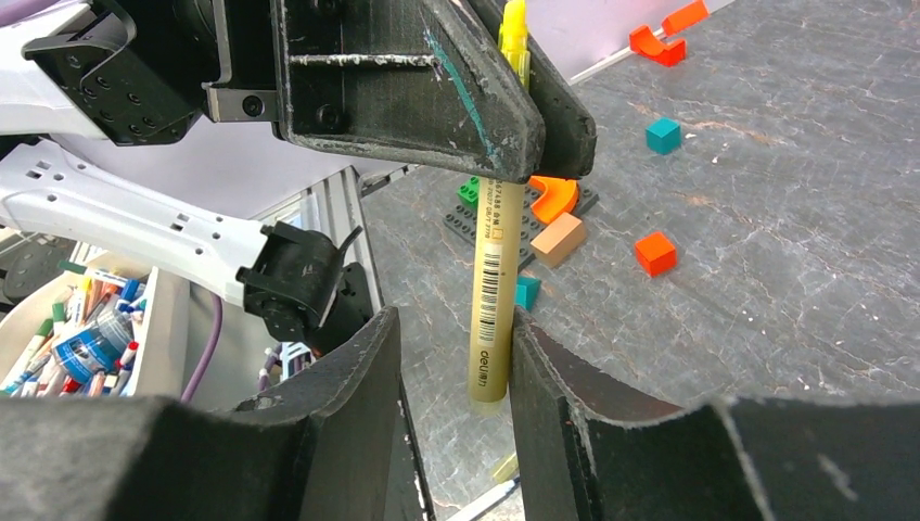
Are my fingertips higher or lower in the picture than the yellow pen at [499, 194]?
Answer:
In the picture, the fingertips appear lower than the yellow pen at [499, 194].
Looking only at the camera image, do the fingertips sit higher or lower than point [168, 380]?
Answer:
The fingertips are higher in the camera image.
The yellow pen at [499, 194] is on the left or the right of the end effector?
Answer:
It's right for the yellow pen at [499, 194].
